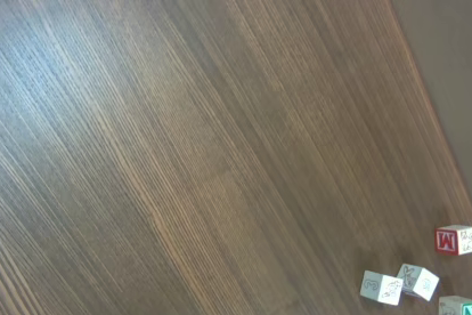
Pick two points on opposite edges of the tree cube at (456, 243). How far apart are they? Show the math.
Real size: about 3.6 cm
Edge pixels: (456, 225), (456, 255)
Apparent size = 255 - 225 = 30 px
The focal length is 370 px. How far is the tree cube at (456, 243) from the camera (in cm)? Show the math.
Distance = focal length * real size / apparent size = 370 * 3.6 / 30 = 44.4 cm
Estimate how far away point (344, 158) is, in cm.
42.7
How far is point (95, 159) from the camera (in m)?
0.344
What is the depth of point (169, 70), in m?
0.365
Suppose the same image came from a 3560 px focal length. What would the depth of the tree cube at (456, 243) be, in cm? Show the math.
Distance = focal length * real size / apparent size = 3560 * 3.6 / 30 = 427.2 cm
